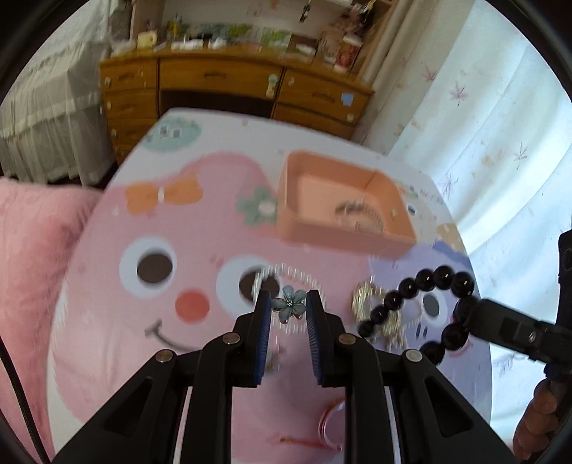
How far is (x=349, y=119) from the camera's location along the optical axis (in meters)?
0.75

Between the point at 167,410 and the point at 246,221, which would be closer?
the point at 167,410

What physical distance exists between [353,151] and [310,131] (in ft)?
0.33

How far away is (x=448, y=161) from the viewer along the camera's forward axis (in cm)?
42.5

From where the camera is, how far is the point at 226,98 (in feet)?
2.33

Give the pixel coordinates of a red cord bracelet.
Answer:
(329, 421)

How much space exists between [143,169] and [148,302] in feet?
0.65

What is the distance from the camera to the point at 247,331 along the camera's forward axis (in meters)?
0.09

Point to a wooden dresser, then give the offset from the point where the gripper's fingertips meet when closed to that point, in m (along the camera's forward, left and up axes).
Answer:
[229, 86], offset (0.522, 0.207, 0.619)

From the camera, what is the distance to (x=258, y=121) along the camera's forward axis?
392 millimetres

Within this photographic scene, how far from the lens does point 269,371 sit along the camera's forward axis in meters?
0.18

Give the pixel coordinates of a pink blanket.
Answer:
[32, 250]

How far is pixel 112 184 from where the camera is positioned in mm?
234

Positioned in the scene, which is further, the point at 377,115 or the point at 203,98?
the point at 203,98

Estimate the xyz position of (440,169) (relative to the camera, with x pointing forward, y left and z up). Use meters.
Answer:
(0.456, -0.417, 0.195)

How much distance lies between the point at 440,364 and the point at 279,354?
231 millimetres

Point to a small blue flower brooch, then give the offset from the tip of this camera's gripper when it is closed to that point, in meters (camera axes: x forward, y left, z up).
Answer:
(289, 307), offset (0.001, -0.003, -0.005)

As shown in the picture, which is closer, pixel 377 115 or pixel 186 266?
pixel 186 266

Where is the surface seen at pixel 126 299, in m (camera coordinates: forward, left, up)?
(0.171, 0.157, -0.057)

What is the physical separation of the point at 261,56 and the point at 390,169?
23.42 inches

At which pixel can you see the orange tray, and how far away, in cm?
(343, 228), 22.9 cm

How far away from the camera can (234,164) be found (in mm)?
306

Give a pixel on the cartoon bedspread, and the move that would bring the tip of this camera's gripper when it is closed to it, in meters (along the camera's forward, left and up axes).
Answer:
(107,286), offset (0.040, 0.184, -0.011)
